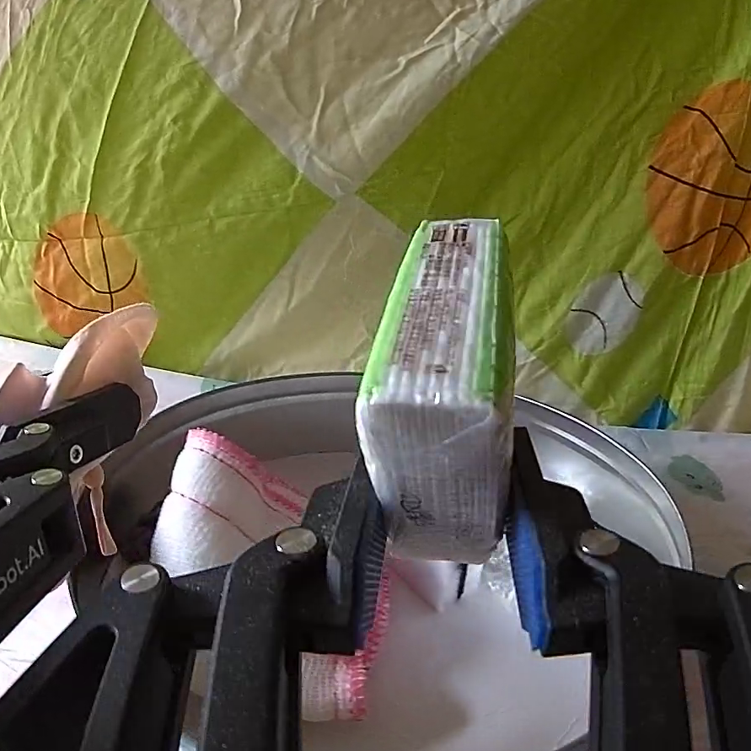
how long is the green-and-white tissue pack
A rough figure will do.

Estimated 8cm.

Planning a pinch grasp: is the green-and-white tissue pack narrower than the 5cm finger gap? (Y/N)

Y

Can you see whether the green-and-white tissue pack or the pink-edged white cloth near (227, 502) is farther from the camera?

The pink-edged white cloth, I'd say.

